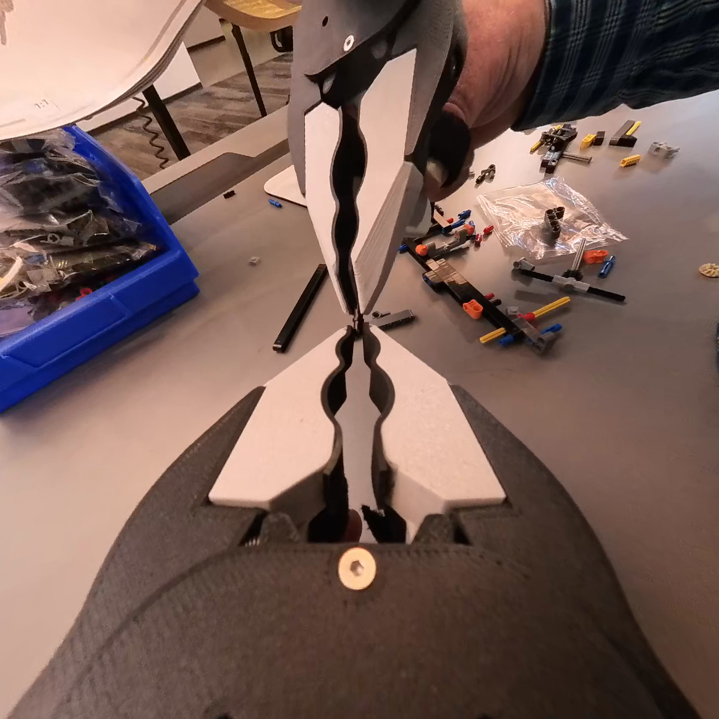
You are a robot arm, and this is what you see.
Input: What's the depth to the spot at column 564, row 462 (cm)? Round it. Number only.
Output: 16
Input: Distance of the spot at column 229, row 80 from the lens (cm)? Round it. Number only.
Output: 383
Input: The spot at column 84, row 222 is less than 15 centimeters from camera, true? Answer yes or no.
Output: No.
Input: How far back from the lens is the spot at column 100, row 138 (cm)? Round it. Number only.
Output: 310
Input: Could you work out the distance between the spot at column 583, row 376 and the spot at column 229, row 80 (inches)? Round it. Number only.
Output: 212
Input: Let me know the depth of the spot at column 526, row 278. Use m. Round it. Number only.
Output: 0.25
